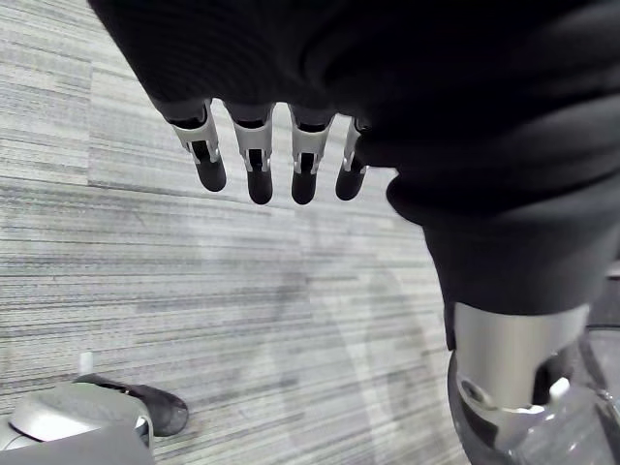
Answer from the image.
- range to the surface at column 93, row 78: 599 mm
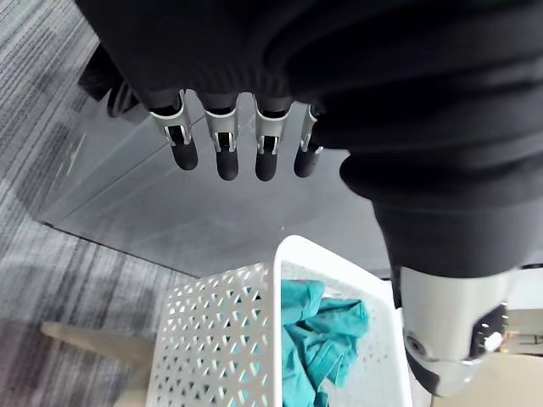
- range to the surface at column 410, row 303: 106 mm
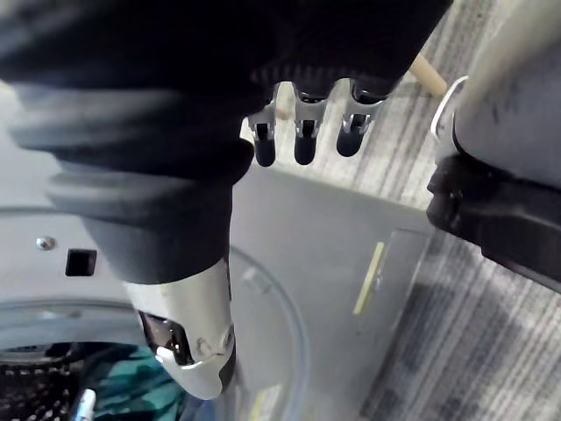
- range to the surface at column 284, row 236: 223 mm
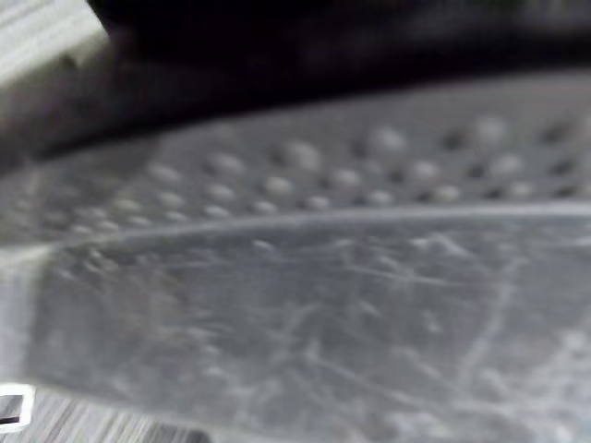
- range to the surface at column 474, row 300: 129 mm
